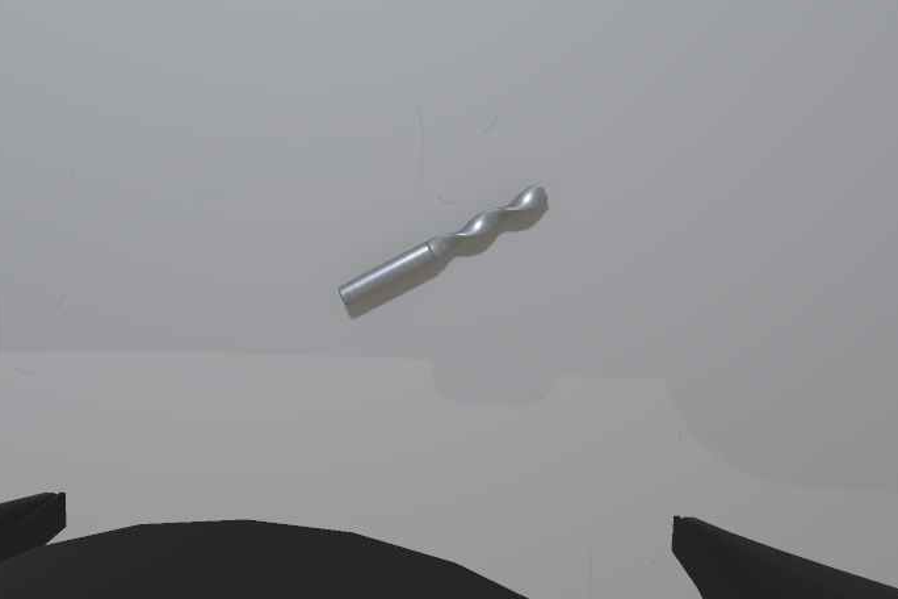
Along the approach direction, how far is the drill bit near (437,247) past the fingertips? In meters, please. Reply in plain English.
Along the gripper's pointing direction, the drill bit near (437,247) lies ahead of the fingertips by 0.110 meters.

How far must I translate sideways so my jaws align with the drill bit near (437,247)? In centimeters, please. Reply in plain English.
The arm's lateral step to align the jaws with the drill bit near (437,247) is 1.2 centimeters right.

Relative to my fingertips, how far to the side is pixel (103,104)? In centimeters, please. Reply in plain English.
Compared with the fingertips, pixel (103,104) sits off to the side by 10.0 centimeters left.

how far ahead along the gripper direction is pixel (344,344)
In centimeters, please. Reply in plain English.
In the pointing direction, the distance still to close between the jaws and pixel (344,344) is 11.5 centimeters.

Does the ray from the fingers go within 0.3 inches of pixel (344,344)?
Nope.

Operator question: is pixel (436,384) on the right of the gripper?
Yep.

